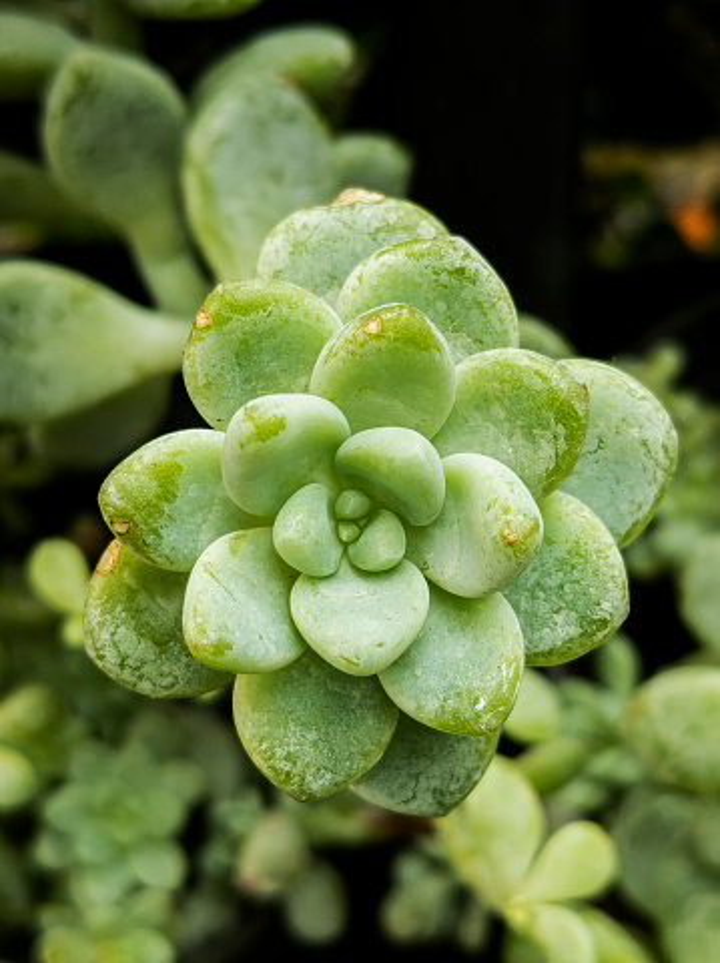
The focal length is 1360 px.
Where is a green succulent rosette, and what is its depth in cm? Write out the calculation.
Location: (368, 510)
Edges: (301, 799), (434, 221)
Size in the image = √((434 - 301)² + (799 - 221)²) = 593 px
True size ≈ 6.4 cm
Depth = focal length × true size / size in the image = 1360 × 6.4 / 593 = 14.7 cm
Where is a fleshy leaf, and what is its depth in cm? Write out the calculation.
Location: (127, 161)
Edges: (81, 47), (185, 309)
Size in the image = √((185 - 81)² + (309 - 47)²) = 282 px
True size ≈ 4.4 cm
Depth = focal length × true size / size in the image = 1360 × 4.4 / 282 = 21.2 cm
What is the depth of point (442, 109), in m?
0.283
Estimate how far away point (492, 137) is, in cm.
27.8
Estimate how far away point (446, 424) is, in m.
0.153
